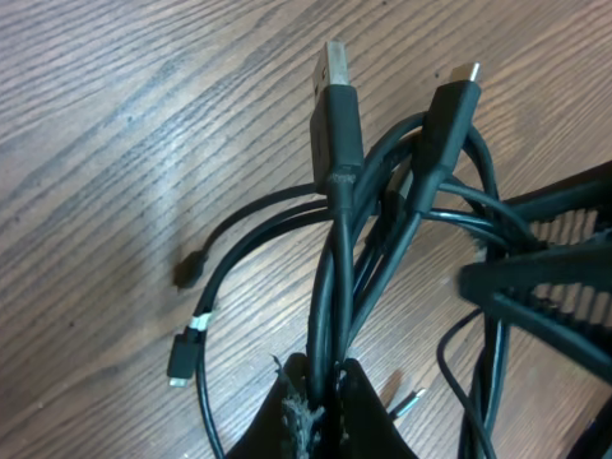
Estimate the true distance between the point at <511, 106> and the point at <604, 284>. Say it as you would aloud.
twenty-seven centimetres
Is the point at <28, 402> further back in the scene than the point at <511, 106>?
no
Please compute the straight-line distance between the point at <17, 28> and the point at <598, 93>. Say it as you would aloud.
forty-eight centimetres
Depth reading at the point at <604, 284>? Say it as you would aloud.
fourteen centimetres
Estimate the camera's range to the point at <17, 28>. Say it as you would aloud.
twenty-two centimetres
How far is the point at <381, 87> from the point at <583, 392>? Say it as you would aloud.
thirty-seven centimetres
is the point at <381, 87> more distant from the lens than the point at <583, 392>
no
